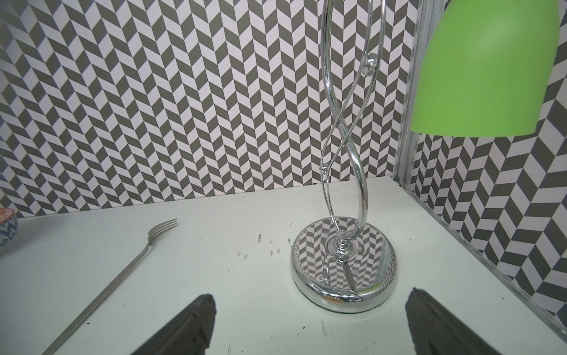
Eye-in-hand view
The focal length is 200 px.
Question: What's the distance to the spot at (245, 40) from the camera position (inches)? Round it.
Answer: 14 in.

Question: Where along the depth axis is the spot at (73, 9), counting from the camera (inches)? Round it.
Answer: 13 in.

Question: Tell me how far into the scene the spot at (386, 61) sits, measured from the camera. Use inches. Round it.
Answer: 16 in.

Question: What's the depth to the spot at (422, 318) (inches)? Round it.
Answer: 3 in.

Question: Find the depth of the spot at (487, 75). Use inches. Round it.
Answer: 5 in.

Question: For this image, determine the depth of the spot at (228, 38). Use inches. Round it.
Answer: 14 in.

Question: Say the depth of the spot at (504, 132). Use inches. Round it.
Answer: 5 in.

